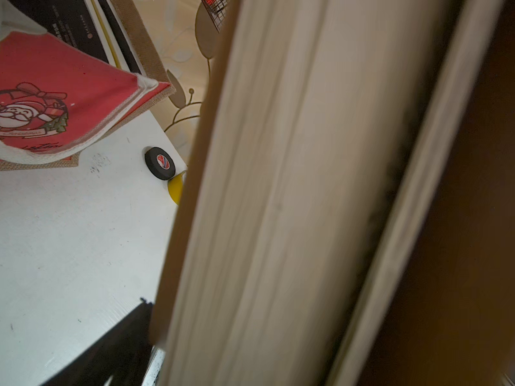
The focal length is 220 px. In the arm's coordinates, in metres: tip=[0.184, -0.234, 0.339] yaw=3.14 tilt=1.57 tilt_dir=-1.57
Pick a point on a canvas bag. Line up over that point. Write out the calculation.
Canvas bag: at (49, 95)
Spot straight below the gripper: below the picture
Offset right in the picture ≈ -0.187 m
Offset up in the picture ≈ 0.198 m
Picture right, in the arm's axes = (cos(yaw), sin(yaw)) = (cos(3.14), sin(3.14)) = (-1.000, 0.002)
Picture up, in the arm's axes = (-sin(yaw), cos(yaw)) = (-0.002, -1.000)
Move = offset right × picture right + offset up × picture up = -0.187 × (-1.000, 0.002) + 0.198 × (-0.002, -1.000) = (0.187, -0.198) m
New position = tip + move = (0.184, -0.234) + (0.187, -0.198) = (0.371, -0.432) m
Length of the move = √(0.187² + (-0.198)²) = 0.272 m
Lined up to begin with (within 0.02 m)? 0.272 ≥ 0.02, so no
